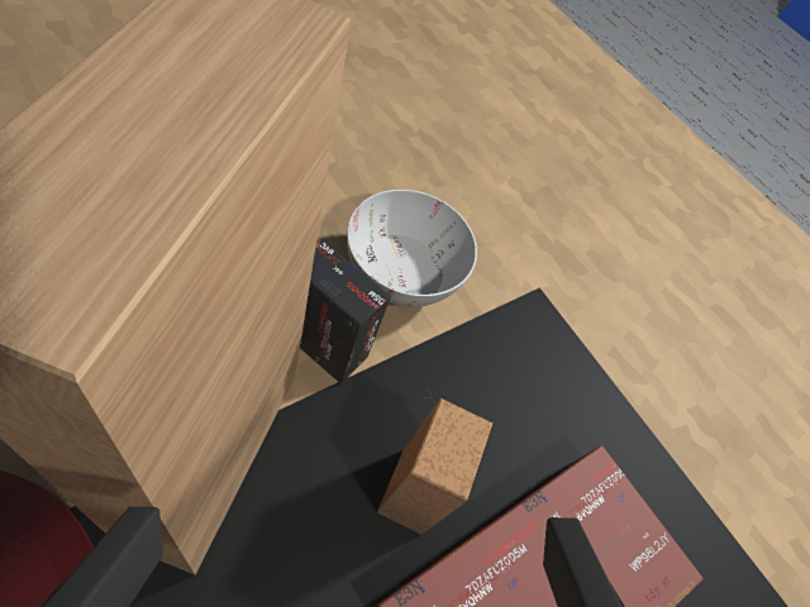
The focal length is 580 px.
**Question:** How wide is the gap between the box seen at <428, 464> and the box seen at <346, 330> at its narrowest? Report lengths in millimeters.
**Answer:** 53 millimeters

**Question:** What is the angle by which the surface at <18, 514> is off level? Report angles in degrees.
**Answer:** 25 degrees

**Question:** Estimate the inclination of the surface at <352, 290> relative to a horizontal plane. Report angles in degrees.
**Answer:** 0 degrees

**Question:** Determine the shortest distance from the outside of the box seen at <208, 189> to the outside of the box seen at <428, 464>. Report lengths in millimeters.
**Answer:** 71 millimeters

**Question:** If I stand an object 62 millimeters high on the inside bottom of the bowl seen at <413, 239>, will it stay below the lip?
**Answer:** no

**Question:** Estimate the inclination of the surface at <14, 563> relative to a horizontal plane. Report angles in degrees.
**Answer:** 0 degrees

